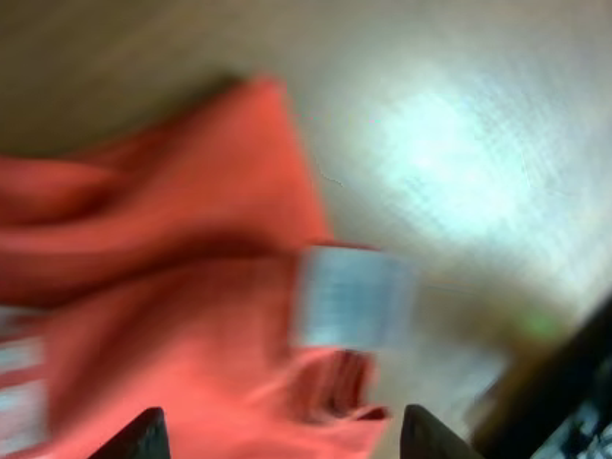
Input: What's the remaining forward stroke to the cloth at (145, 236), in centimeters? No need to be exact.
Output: About 10 centimeters
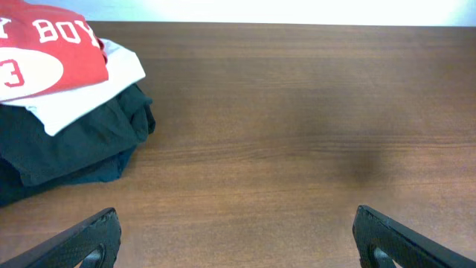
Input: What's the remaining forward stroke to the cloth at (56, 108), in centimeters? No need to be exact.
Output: About 20 centimeters
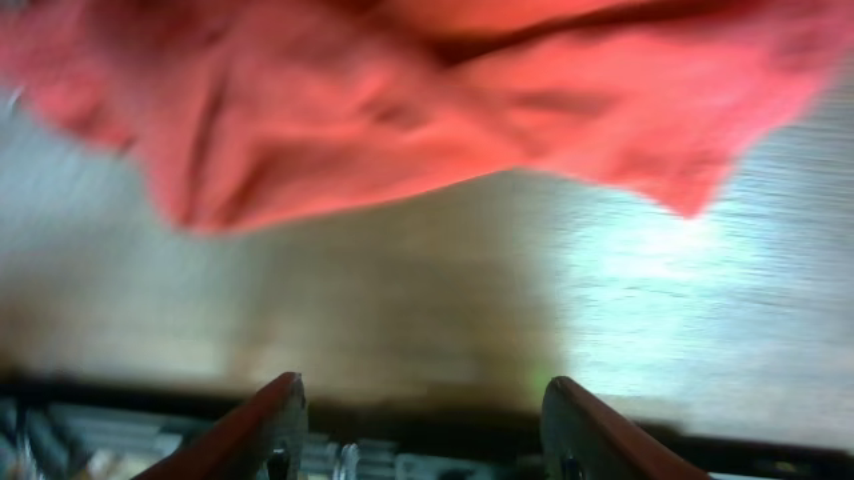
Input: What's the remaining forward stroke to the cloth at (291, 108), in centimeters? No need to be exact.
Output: About 11 centimeters
